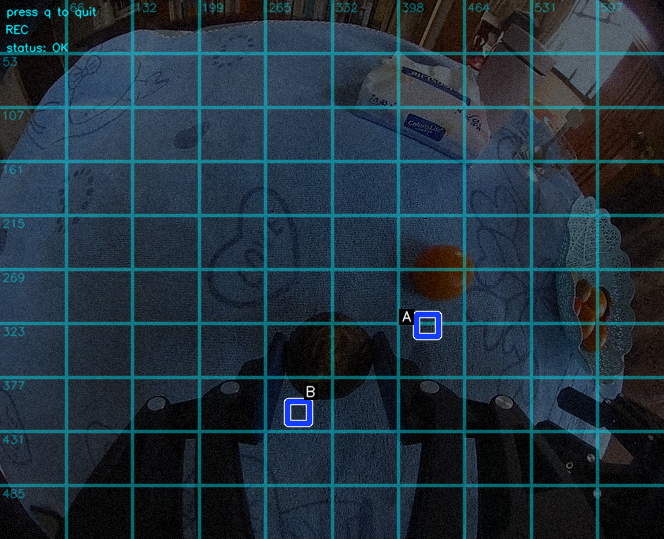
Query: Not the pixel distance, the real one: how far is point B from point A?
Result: 9.9 centimetres.
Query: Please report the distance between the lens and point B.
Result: 13.0 centimetres.
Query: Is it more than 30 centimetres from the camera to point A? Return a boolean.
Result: False
